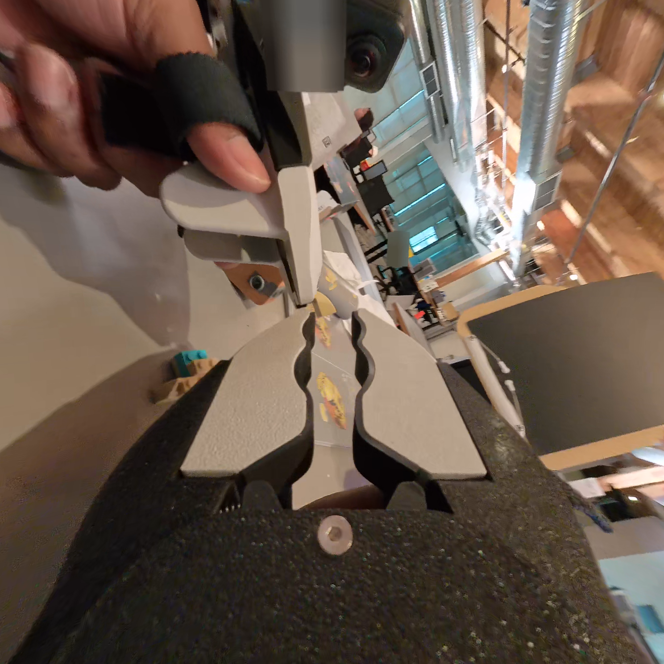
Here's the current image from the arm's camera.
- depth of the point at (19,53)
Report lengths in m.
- Approximately 0.098 meters.
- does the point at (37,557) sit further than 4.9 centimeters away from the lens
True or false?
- True.
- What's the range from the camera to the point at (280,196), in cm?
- Approximately 11.8 centimeters.
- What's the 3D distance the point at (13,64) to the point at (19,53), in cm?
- Approximately 2.1 centimeters.
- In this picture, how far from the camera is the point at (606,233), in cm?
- Approximately 379.6 centimeters.
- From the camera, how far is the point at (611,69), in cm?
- Approximately 301.6 centimeters.
